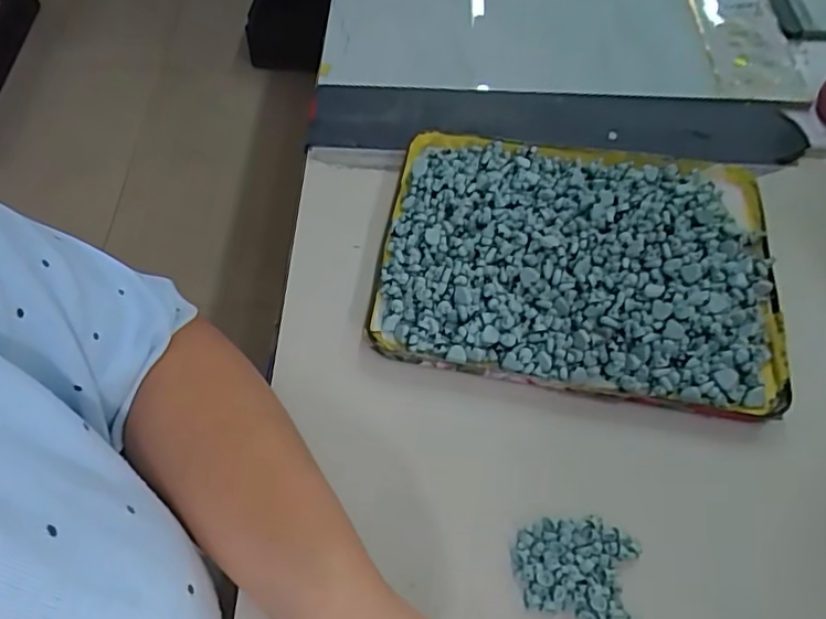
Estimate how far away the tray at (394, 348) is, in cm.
41.7
